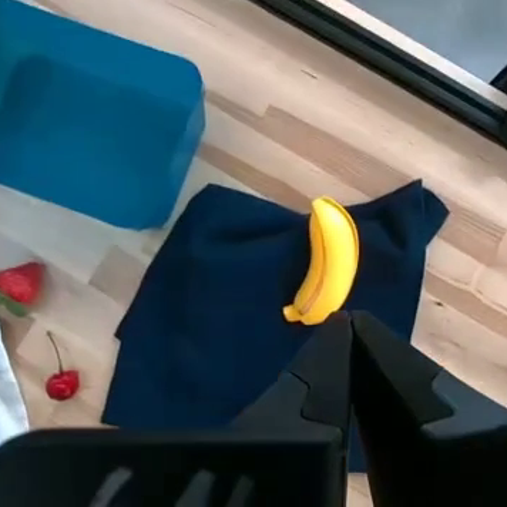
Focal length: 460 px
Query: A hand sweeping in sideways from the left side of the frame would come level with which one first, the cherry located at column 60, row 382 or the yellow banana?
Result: The cherry
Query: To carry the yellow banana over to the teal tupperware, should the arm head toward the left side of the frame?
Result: Yes
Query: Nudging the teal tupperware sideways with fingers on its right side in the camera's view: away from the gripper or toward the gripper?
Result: Away from the gripper
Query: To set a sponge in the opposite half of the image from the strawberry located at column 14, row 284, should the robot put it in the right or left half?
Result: Right
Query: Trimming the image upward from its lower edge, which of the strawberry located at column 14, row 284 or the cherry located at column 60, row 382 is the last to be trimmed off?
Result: The strawberry
